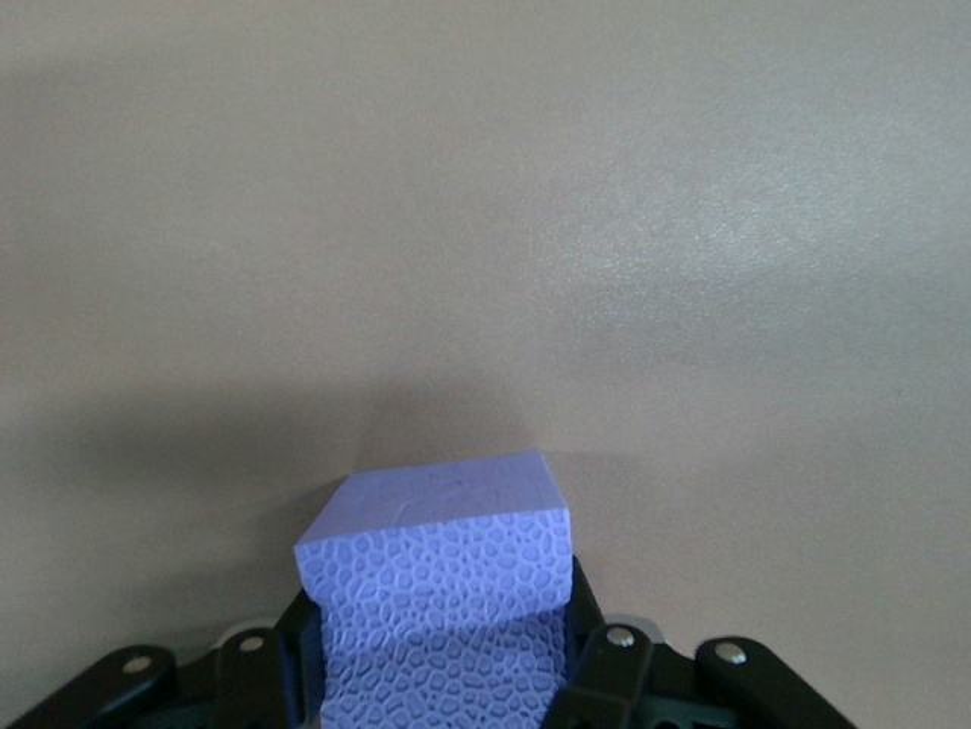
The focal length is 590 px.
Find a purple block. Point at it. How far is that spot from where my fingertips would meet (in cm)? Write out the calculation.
Where the fingertips would meet: pixel (450, 580), depth ≈ 16.4 cm
Purple block: pixel (436, 568), depth ≈ 12.3 cm
Forward = object depth - fingertip depth = 12.3 - 16.4 = -4.1 cm
Right of the fingertips ≈ 0.0 cm
Down from the fingertips ≈ -1.8 cm
Straight-line distance = √(forward² + right² + down²) = √((-4.1)² + 0.0² + (-1.8)²) = 4.5 cm
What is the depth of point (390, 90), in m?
0.177
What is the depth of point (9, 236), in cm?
17.8
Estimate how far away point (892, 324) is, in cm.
18.2
